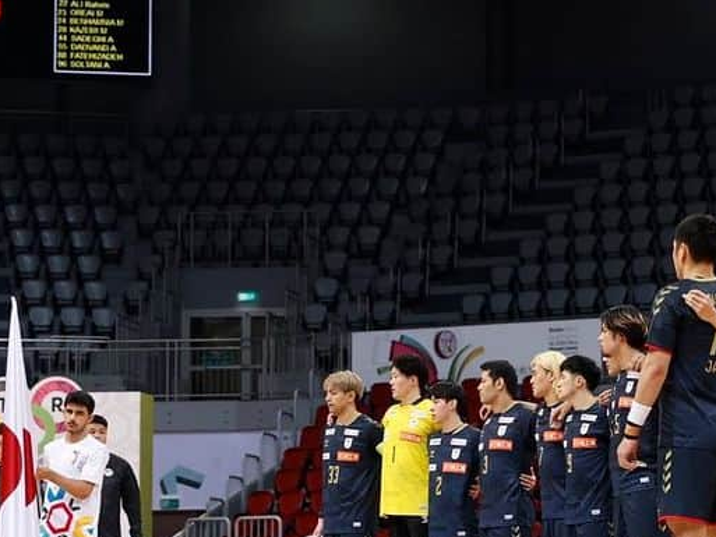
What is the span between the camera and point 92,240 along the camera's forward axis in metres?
29.4

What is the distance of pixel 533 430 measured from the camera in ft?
43.6

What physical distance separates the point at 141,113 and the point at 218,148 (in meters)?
1.97

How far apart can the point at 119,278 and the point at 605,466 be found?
17289mm

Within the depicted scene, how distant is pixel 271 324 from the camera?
28.3 metres

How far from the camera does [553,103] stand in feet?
101

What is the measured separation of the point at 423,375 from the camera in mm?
13882

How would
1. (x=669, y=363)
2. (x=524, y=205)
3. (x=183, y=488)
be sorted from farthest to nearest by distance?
(x=524, y=205) > (x=183, y=488) > (x=669, y=363)

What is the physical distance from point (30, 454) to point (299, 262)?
15.1 metres

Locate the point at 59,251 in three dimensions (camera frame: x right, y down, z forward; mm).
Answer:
(-3937, -221, 29237)

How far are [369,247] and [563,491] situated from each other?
636 inches

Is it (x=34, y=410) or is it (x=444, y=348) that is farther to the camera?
(x=444, y=348)

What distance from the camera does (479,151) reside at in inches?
1197

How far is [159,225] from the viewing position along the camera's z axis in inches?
1174

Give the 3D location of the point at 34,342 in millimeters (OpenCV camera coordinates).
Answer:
(-3725, 851, 25508)

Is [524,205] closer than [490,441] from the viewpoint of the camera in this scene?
No

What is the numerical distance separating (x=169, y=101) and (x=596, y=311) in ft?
29.0

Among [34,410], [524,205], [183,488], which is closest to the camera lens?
[34,410]

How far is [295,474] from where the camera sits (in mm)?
23554

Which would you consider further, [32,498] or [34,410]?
[34,410]

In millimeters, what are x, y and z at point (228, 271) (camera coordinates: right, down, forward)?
(-1718, 37, 29403)

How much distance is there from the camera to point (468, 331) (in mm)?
25337

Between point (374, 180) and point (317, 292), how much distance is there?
97.7 inches
